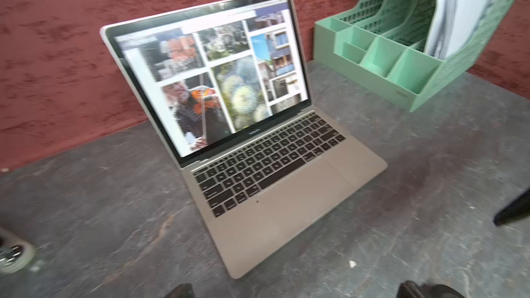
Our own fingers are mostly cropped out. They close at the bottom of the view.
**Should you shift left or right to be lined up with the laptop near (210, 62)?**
Confirmed: left.

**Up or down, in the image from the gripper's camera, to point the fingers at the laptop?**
Up, in the camera frame.

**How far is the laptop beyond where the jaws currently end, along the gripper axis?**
Still 13.0 in.

